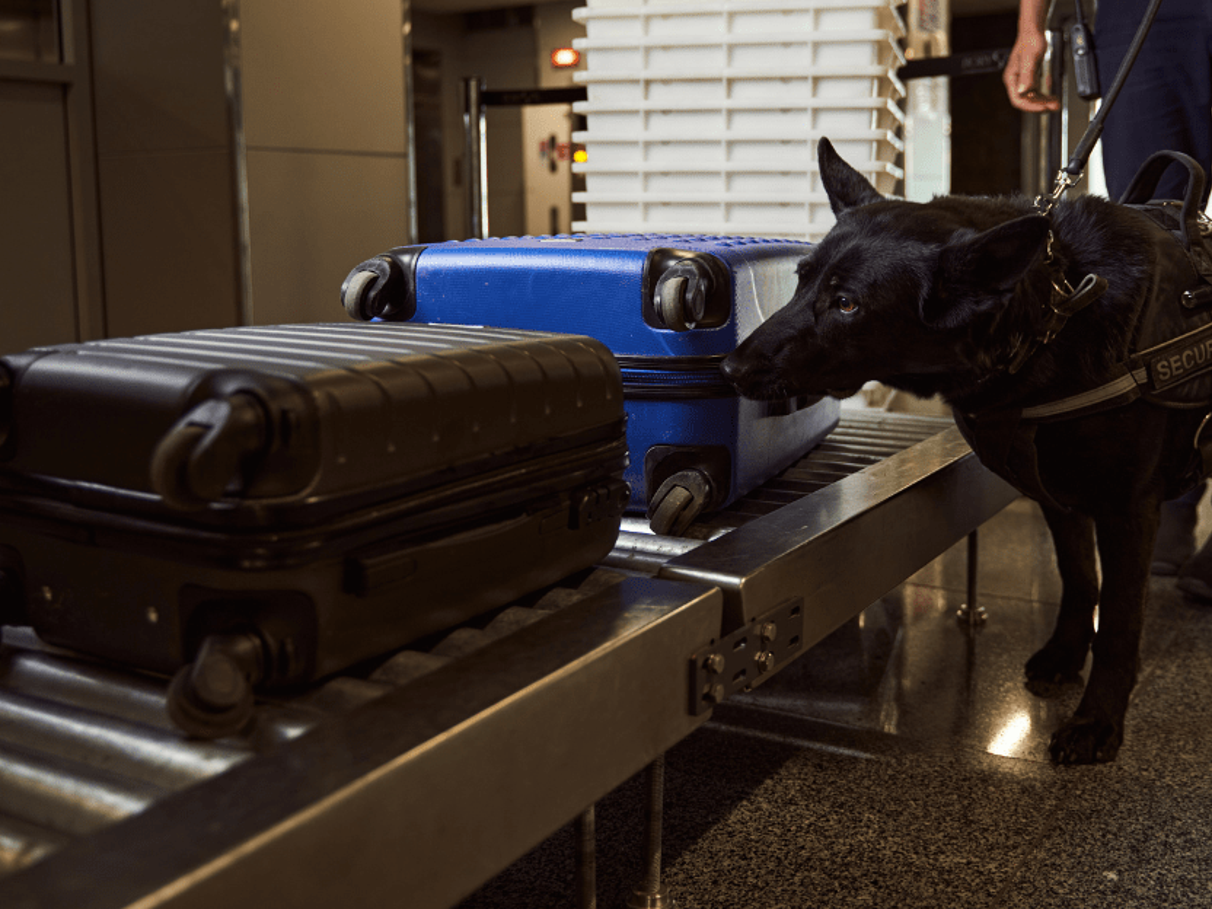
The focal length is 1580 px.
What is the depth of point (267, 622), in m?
1.310
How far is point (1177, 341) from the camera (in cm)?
181.7
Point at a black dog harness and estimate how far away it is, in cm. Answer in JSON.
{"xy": [1163, 344], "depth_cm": 181.0}
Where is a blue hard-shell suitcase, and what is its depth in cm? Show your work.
Position in the image: (643, 334)
Endpoints: (383, 252), (826, 431)
Apparent size = √((826 − 383)² + (431 − 252)²) = 478 px
Physical size ≈ 54.7 cm
Distance from the camera = focal length × physical size / apparent size = 1580 × 54.7 / 478 = 180.8 cm
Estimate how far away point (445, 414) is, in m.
1.392
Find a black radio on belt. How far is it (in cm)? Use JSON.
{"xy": [1083, 48], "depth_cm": 252.4}
